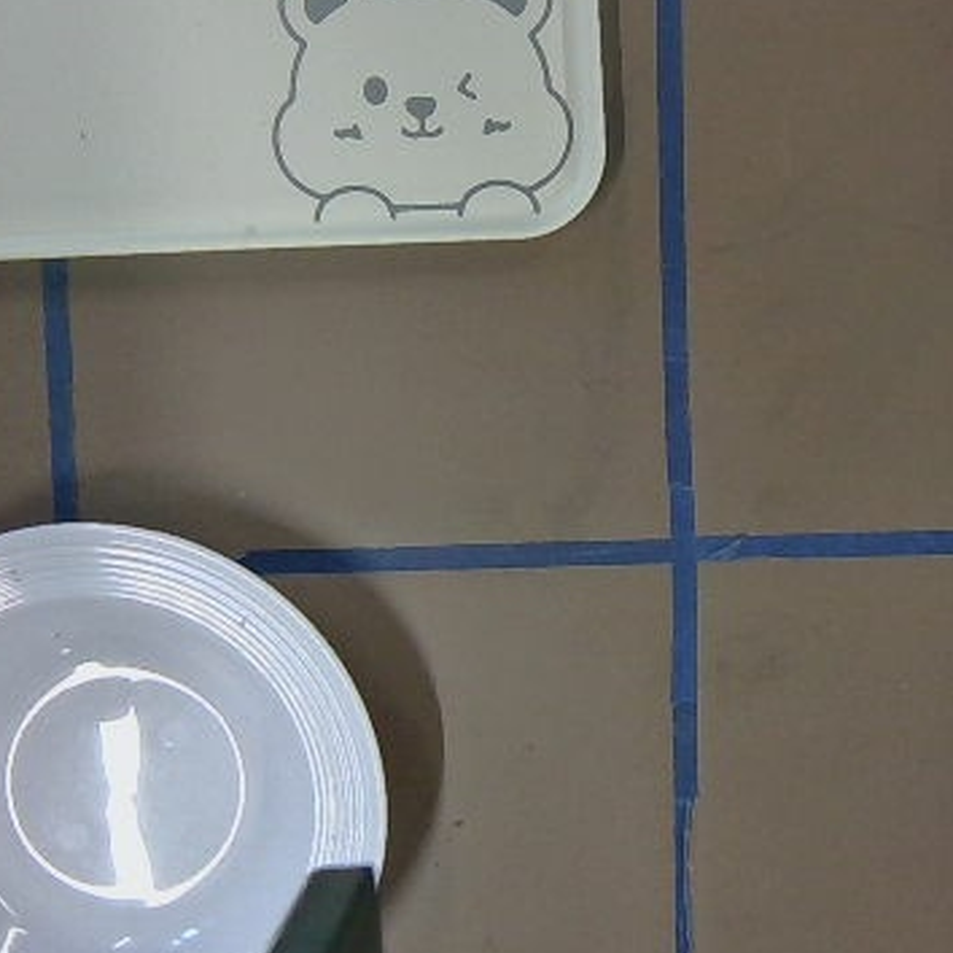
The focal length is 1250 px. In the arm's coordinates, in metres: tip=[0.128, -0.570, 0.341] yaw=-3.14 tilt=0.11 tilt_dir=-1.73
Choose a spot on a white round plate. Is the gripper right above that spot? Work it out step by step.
White round plate: at (90, 752)
Going straight down, the gripper lands at: (679, 576)
Error right in the picture ≈ -0.239 m
Error up in the picture ≈ -0.065 m
Picture right, in the arm's axes = (cos(yaw), sin(yaw)) = (cos(-3.14), sin(-3.14)) = (-1.000, -0.002)
Picture up, in the arm's axes = (-sin(yaw), cos(yaw)) = (0.002, -1.000)
Move = error right × picture right + error up × picture up = -0.239 × (-1.000, -0.002) + (-0.065) × (0.002, -1.000) = (0.239, 0.065) m
New position = tip + move = (0.128, -0.570) + (0.239, 0.065) = (0.367, -0.505) m
Length of the move = √(0.239² + 0.065²) = 0.248 m
Lined up (within 0.02 m)? 0.248 ≥ 0.02, so no
